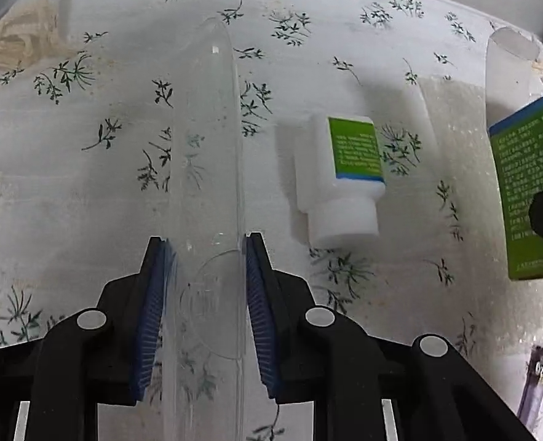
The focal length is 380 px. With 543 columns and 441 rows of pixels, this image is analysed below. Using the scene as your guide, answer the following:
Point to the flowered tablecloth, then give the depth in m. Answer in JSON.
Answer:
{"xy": [10, 149], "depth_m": 0.176}

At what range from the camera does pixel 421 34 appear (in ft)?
1.074

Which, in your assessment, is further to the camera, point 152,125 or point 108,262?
point 152,125

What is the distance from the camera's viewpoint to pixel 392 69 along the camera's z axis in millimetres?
289

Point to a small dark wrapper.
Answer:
[535,382]

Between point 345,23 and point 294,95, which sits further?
point 345,23

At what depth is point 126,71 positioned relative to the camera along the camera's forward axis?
21.8 centimetres

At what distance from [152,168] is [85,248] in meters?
0.058

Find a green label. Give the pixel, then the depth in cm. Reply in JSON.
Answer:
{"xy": [342, 179], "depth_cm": 18.3}

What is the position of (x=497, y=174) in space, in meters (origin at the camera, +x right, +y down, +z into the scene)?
(0.108, -0.017, 0.155)

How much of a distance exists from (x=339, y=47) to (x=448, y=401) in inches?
11.10

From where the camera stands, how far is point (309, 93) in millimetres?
252

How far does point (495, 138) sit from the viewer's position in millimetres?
155

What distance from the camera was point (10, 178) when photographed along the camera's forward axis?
171 mm

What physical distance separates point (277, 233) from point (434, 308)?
0.367 feet

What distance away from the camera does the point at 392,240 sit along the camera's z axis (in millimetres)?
227

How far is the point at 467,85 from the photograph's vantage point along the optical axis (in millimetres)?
316

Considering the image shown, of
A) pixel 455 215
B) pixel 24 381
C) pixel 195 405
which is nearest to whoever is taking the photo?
pixel 24 381

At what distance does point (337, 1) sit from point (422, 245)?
232 mm

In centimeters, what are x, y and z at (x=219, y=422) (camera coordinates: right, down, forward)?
(-1.4, 6.6, 10.9)

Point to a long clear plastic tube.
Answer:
(209, 149)
